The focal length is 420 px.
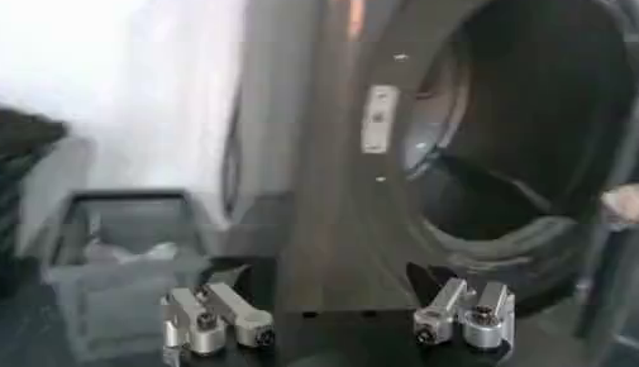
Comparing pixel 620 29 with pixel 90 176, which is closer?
pixel 620 29

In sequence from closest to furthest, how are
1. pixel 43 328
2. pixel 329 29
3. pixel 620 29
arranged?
pixel 329 29 → pixel 620 29 → pixel 43 328

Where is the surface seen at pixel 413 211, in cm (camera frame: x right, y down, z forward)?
(13.3, 4.1, 59.8)

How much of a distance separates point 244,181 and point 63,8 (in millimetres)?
629

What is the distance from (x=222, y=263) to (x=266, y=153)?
0.35 metres

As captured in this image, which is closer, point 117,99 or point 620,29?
point 620,29

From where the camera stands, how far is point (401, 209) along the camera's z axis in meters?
0.58

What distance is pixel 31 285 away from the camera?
3.254ft

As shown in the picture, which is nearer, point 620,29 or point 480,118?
point 620,29

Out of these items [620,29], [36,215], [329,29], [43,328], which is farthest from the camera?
[36,215]

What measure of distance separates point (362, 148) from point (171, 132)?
0.78 metres

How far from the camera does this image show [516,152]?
3.503 ft

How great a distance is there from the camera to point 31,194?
1.10m

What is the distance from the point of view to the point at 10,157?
792 millimetres

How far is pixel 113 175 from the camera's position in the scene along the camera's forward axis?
3.768 feet

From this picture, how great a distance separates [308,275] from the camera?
21.88 inches

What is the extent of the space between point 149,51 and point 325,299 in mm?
846

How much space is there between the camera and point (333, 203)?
53.2 centimetres

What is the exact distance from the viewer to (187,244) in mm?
1031

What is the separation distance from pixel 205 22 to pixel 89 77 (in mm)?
330

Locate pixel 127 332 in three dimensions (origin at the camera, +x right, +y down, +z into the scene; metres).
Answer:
(-0.369, 0.285, 0.797)

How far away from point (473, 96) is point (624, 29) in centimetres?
65.6

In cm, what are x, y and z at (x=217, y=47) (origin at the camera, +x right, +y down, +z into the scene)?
(-27.6, -36.6, 111.6)
